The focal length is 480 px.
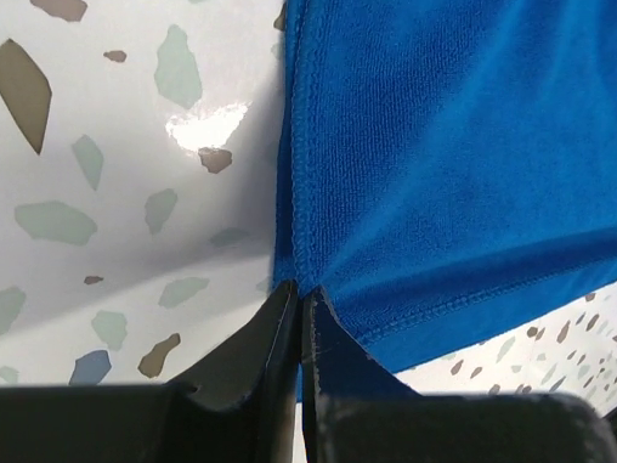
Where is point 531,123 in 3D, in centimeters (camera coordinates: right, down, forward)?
(9.6, -4.6, 19.7)

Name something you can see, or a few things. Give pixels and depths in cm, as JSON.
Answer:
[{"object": "blue towel", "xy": [477, 99], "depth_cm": 17.8}]

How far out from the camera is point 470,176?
0.19 metres

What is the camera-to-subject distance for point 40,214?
0.428 feet

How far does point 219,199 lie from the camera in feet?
0.51

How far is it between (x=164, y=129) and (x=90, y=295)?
57 mm

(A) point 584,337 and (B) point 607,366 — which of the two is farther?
(B) point 607,366

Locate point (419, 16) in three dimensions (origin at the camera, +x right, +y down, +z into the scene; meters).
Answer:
(0.037, -0.072, 0.153)

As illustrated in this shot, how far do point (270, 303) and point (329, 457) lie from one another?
9.0 centimetres

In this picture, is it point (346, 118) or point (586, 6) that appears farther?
point (586, 6)

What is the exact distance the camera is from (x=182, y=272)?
0.16 metres

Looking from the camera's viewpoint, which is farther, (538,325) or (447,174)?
(538,325)

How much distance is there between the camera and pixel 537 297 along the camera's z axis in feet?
0.92

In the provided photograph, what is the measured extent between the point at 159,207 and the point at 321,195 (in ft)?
0.17

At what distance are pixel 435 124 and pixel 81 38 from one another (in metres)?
0.12

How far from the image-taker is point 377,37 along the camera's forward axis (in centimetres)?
15.0

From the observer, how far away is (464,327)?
255mm

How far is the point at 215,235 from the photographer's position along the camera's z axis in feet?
0.53
